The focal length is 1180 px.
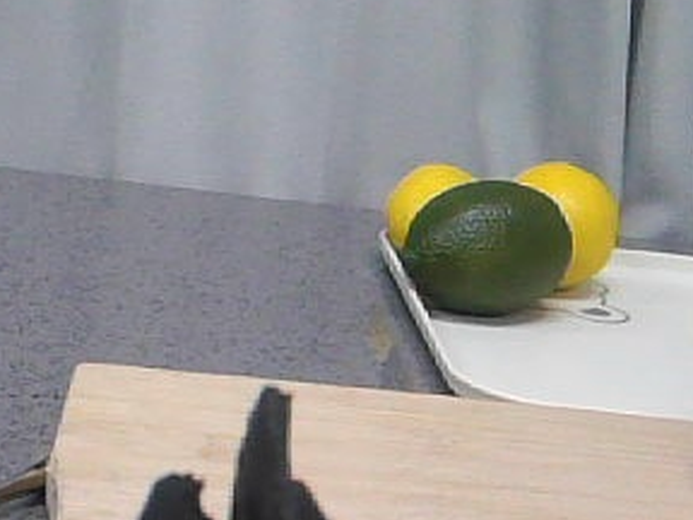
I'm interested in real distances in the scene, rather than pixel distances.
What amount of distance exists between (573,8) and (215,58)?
0.230 meters

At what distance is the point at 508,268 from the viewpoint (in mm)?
556

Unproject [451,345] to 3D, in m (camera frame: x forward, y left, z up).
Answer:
(0.532, -0.046, -0.038)

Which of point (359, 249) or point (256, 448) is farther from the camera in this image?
point (359, 249)

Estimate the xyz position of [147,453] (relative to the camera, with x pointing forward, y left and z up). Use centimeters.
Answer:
(35.1, 6.0, -5.9)

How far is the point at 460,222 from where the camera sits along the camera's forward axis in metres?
0.561

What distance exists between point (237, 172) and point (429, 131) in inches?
5.16

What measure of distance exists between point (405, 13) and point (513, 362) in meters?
0.319

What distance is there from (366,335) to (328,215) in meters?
0.236

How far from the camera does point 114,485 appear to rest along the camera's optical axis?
32.8 centimetres

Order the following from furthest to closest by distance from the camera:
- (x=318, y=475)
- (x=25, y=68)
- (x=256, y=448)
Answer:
(x=25, y=68) → (x=318, y=475) → (x=256, y=448)

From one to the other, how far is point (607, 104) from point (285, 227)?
0.229 m

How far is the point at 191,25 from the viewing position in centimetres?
75.0

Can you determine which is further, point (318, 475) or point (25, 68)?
point (25, 68)

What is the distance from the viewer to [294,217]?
74.6 cm

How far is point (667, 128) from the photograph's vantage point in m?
0.805

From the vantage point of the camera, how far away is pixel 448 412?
42.1 cm

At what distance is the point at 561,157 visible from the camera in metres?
0.813

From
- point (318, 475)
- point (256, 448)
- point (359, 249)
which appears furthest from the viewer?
point (359, 249)

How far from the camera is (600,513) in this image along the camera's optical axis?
361 millimetres

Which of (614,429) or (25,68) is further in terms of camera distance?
(25,68)

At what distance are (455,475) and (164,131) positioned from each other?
452 mm

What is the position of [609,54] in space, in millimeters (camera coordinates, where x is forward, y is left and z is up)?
(774, -166, 130)
